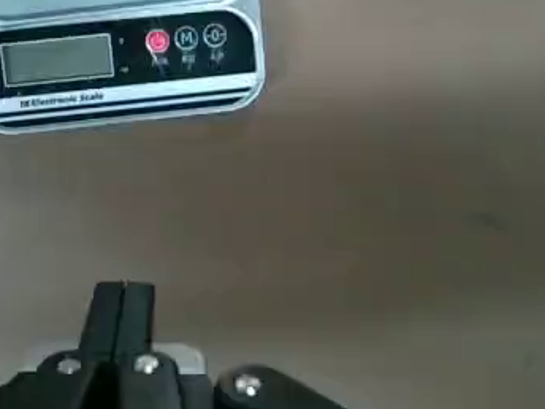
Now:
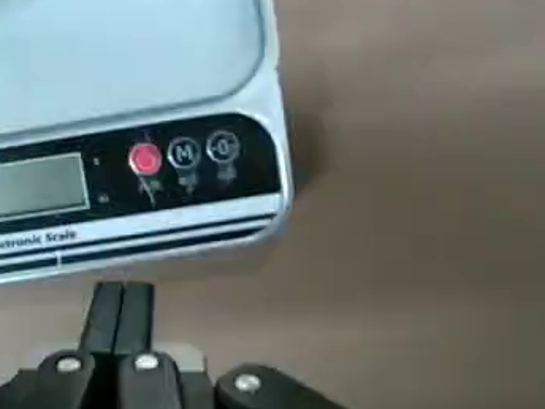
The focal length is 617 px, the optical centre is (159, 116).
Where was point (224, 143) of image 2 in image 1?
[216, 32]
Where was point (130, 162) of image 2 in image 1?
[146, 43]
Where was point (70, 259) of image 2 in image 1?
[96, 115]
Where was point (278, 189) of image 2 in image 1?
[253, 69]
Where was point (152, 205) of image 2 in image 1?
[161, 76]
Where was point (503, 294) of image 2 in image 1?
[419, 168]
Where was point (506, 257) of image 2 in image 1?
[422, 140]
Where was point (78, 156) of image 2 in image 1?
[108, 36]
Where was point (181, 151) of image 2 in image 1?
[184, 36]
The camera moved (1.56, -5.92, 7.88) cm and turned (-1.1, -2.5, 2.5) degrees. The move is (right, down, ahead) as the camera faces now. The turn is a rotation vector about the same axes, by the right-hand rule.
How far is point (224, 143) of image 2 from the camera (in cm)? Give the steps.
Same point in image 1: (216, 32)
Lens distortion: small
Without the rotation = (216, 32) rotated by (1.1, 2.5, -2.5) degrees = (239, 16)
Parallax in y = 16 − 143 = -127 px
Pixels from centre = 16 − 116 = -100 px
Depth = (focal length × move down − pixels from centre × move ahead) / parallax = (617 × (-5.92) − (-100) × 7.88) / (-127) = (-3652.64 − (-788)) / (-127) = -2864.64 / (-127) = 22.6 cm
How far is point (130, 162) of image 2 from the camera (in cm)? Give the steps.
Same point in image 1: (146, 43)
Lens distortion: small
Without the rotation = (146, 43) rotated by (1.1, 2.5, -2.5) degrees = (169, 31)
Parallax in y = 31 − 162 = -131 px
Pixels from centre = 31 − 116 = -85 px
Depth = (focal length × move down − pixels from centre × move ahead) / parallax = (617 × (-5.92) − (-85) × 7.88) / (-131) = (-3652.64 − (-669.8)) / (-131) = -2982.84 / (-131) = 22.8 cm
